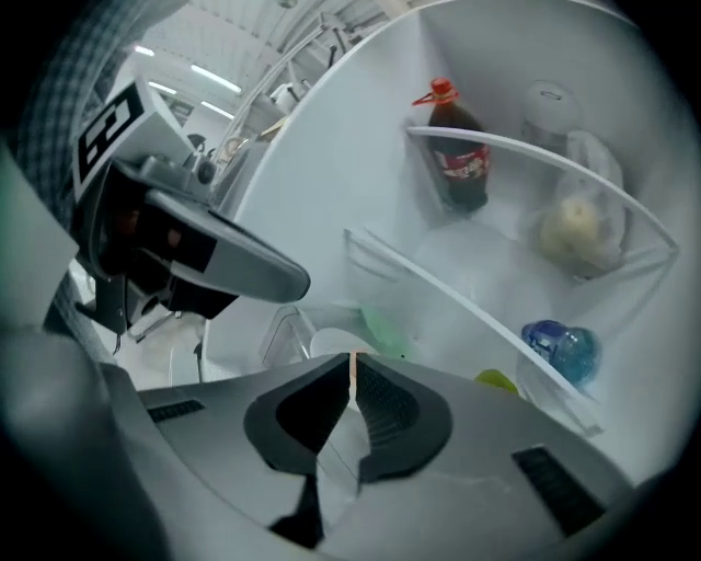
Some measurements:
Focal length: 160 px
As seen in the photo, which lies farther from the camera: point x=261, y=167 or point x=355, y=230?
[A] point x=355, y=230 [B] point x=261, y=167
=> A
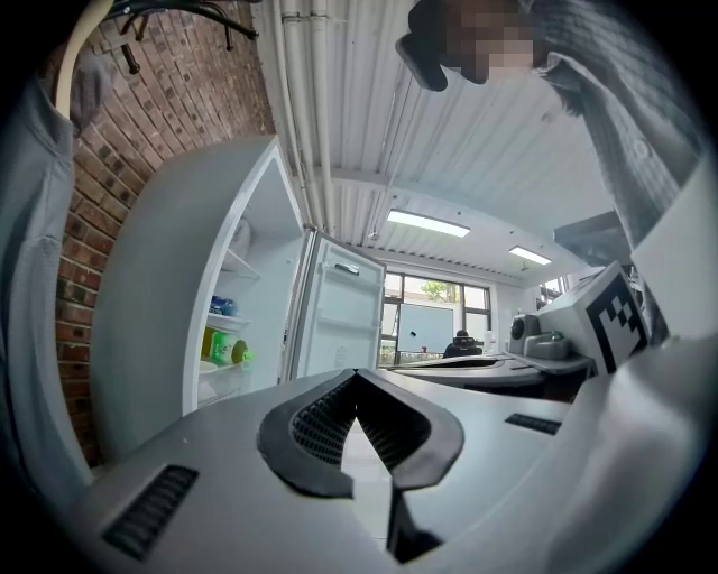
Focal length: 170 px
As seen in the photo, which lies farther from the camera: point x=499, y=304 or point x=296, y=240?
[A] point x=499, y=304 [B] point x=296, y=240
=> A
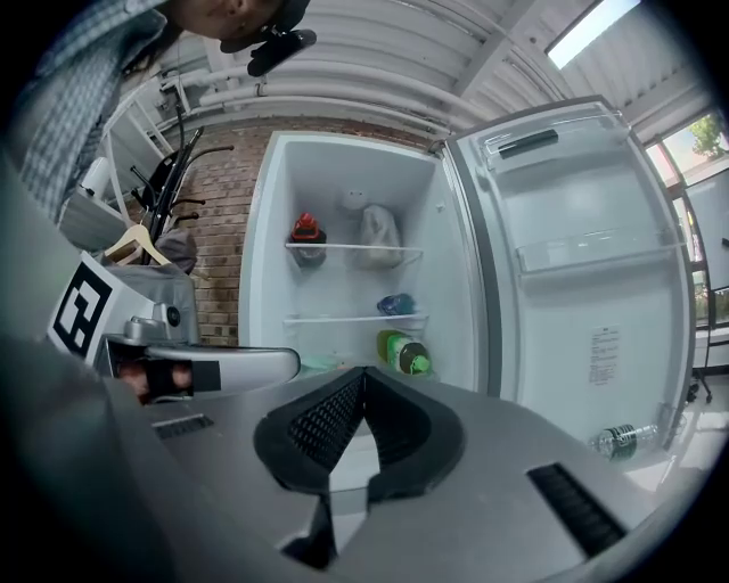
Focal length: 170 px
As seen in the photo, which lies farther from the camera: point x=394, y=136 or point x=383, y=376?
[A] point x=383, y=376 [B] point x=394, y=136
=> B
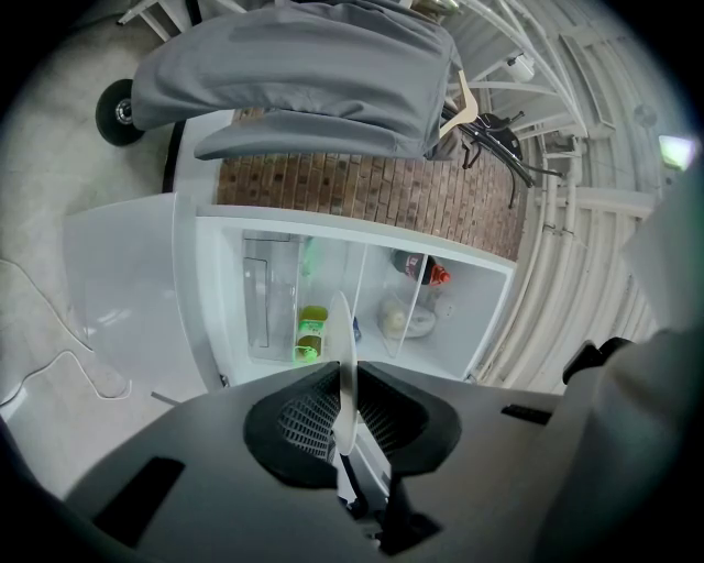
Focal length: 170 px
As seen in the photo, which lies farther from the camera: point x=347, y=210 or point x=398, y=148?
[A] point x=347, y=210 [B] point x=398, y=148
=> A
